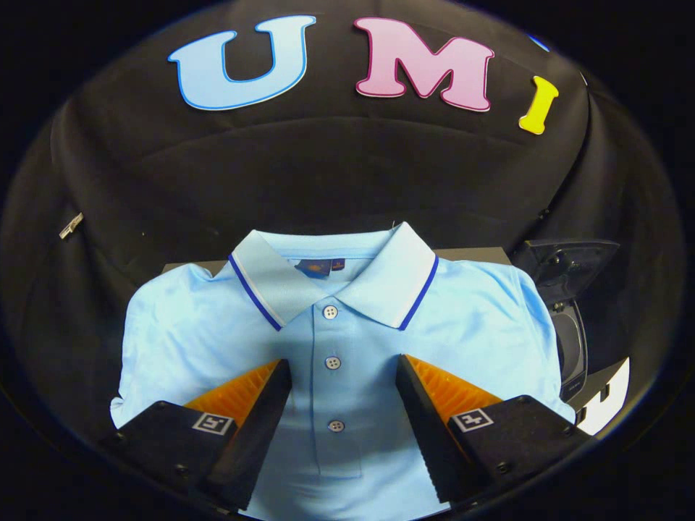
Out of point (161, 212) and the folded shirt at (339, 347), closest to the camera is the folded shirt at (339, 347).
Of point (298, 129) and point (154, 226), the camera is closer to point (298, 129).
Judging by eye, point (382, 172) is 0.596 metres from the camera.
